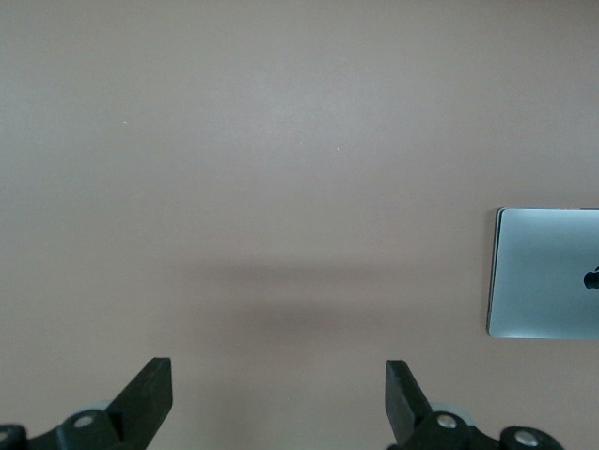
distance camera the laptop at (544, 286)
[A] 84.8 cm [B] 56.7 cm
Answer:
B
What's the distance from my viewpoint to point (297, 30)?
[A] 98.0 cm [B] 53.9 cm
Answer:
B
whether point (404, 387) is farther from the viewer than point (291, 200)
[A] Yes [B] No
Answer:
B
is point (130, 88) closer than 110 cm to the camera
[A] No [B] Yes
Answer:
B
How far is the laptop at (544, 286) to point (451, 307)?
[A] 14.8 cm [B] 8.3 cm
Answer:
A
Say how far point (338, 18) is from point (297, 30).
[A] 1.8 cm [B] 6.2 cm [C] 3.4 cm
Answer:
B
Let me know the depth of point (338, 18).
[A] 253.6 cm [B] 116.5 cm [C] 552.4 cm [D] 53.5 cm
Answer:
D
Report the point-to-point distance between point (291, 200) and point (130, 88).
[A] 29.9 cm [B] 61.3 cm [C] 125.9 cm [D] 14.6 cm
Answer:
A
